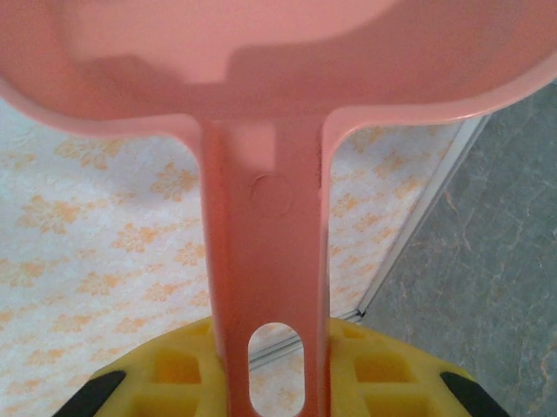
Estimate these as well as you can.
- More than 1100 mm between the camera and pixel x=36, y=396?
[A] No [B] Yes
- [A]
- Tell me how far into the scene pixel x=138, y=248 sits, measured from the camera.
[A] 281 mm [B] 416 mm
- [B]
- Along the viewing direction, how far away is pixel x=297, y=214?
[A] 72 mm [B] 51 mm
- [A]
- How far away does pixel x=452, y=197 sit from the point where this was shot?
[A] 541 mm [B] 918 mm
- [A]
- Work out how far pixel x=33, y=69 is from the camera's viewpoint.
[A] 371 mm [B] 223 mm [C] 81 mm [D] 134 mm
- [C]
- What's the camera's distance to pixel x=130, y=340?
[A] 348 mm [B] 585 mm
- [B]
